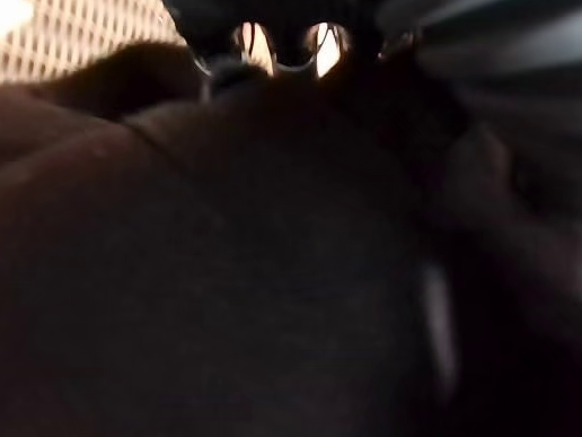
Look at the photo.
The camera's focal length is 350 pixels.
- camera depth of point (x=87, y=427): 6.5cm.
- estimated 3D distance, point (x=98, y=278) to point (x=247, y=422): 4.4cm.
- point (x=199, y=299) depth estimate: 7.8cm.
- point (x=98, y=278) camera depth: 8.0cm.
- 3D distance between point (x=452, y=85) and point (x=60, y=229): 9.2cm.
